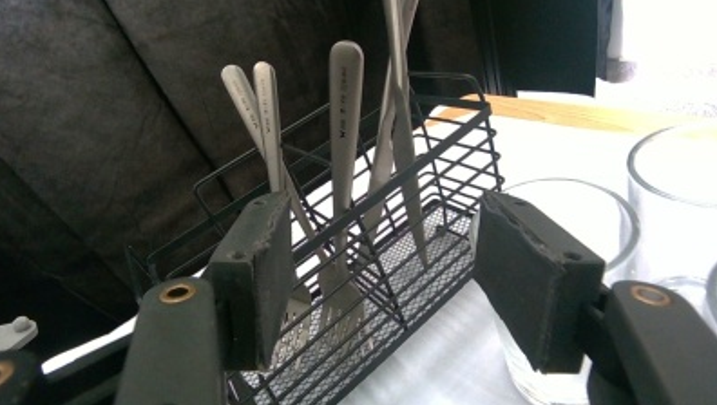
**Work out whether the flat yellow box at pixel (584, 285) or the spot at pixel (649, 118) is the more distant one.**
not in frame

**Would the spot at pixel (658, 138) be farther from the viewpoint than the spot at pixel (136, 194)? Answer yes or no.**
no

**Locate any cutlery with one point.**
(346, 154)

